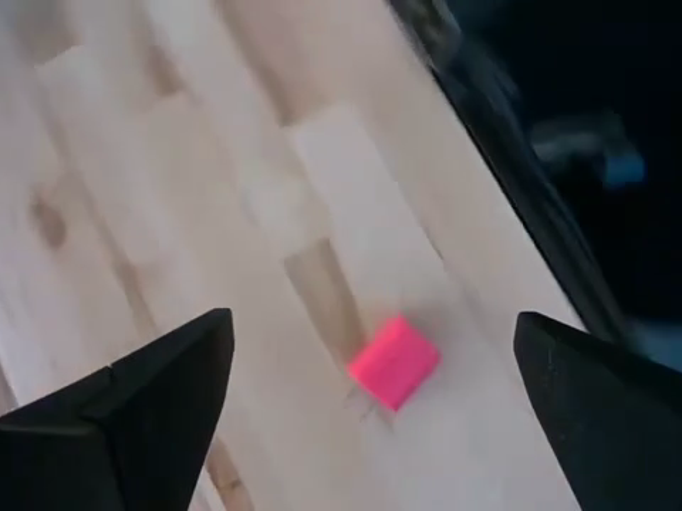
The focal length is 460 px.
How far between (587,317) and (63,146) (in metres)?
0.337

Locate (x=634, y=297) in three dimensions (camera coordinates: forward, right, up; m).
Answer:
(0.269, 0.171, -0.025)

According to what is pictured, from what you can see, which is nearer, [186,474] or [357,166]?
[186,474]

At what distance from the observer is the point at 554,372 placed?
0.091m

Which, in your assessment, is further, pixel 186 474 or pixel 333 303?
pixel 333 303

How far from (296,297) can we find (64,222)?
0.502ft

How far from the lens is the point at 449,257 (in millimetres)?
274

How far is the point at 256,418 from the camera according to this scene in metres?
0.265

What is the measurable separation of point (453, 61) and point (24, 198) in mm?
283

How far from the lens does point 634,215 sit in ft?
0.902

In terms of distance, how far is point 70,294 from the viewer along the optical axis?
277 millimetres

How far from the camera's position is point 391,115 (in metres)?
0.286

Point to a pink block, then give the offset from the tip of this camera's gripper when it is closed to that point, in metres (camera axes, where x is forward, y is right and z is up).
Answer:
(394, 361), offset (0.126, 0.019, -0.034)

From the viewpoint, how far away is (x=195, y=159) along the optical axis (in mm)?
285

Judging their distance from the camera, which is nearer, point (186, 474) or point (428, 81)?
point (186, 474)

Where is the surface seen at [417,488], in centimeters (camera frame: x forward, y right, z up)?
(25.8, 4.3, -13.2)

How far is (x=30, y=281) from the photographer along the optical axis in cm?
27.8

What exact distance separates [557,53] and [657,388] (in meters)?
0.277
